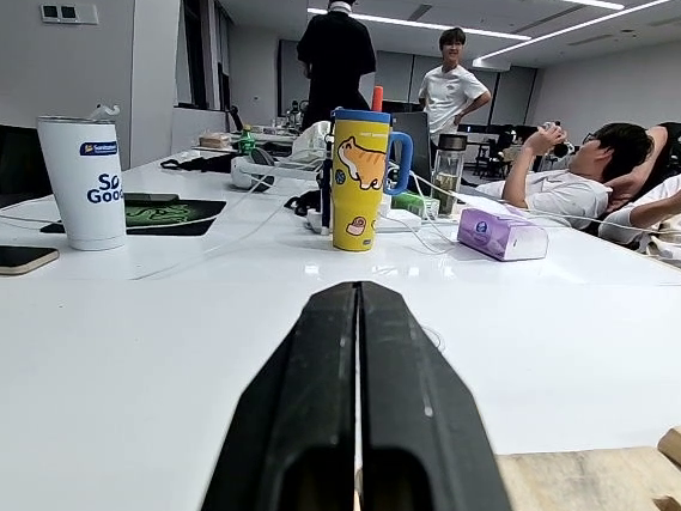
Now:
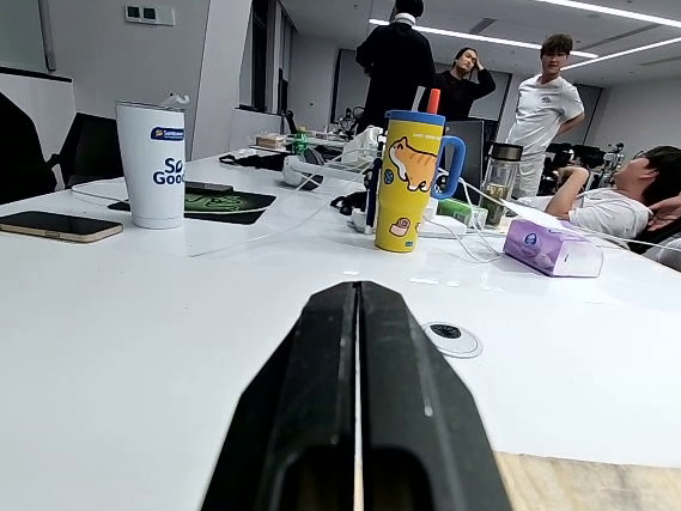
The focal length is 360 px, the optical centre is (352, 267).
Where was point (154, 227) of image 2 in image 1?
[95, 249]
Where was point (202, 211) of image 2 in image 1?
[147, 225]
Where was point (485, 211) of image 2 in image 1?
[437, 201]
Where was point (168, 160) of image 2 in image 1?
[102, 177]
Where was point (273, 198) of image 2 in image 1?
[223, 203]
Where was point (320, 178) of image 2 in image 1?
[271, 179]
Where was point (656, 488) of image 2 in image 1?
[612, 470]
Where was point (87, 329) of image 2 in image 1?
[28, 377]
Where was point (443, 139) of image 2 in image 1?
[390, 135]
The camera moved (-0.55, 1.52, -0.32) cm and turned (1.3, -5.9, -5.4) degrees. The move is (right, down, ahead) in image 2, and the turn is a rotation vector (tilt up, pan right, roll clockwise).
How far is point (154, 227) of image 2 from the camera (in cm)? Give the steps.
Match in image 1: (95, 249)
Lens distortion: small
With the camera's turn undone = (95, 249) rotated by (-1.3, 5.9, 5.4) degrees = (150, 237)
Shift in y = 237 − 227 = 10 px
Pixels from centre = 237 − 267 = -30 px
Depth = (focal length × move down − pixels from centre × move ahead) / shift = (360 × 1.52 − (-30) × (-0.32)) / 10 = (547.2 − 9.6) / 10 = 537.6 / 10 = 53.8 cm
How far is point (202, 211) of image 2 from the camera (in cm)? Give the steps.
Match in image 1: (147, 225)
Lens distortion: small
With the camera's turn undone = (147, 225) rotated by (-1.3, 5.9, 5.4) degrees = (198, 219)
Shift in y = 219 − 211 = 8 px, too small to triangulate
Estimated depth ≈ 66.4 cm
